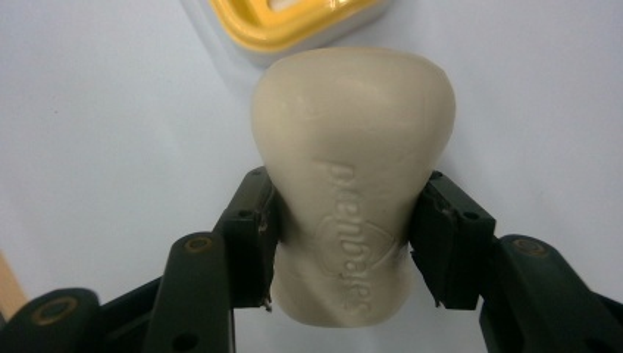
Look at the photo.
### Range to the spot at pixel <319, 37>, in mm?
156

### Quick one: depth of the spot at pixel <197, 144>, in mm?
174

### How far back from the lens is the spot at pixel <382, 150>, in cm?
6.4

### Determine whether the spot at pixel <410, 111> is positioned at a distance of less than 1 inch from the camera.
no

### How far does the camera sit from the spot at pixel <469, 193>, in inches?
7.1

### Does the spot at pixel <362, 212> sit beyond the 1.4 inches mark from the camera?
yes

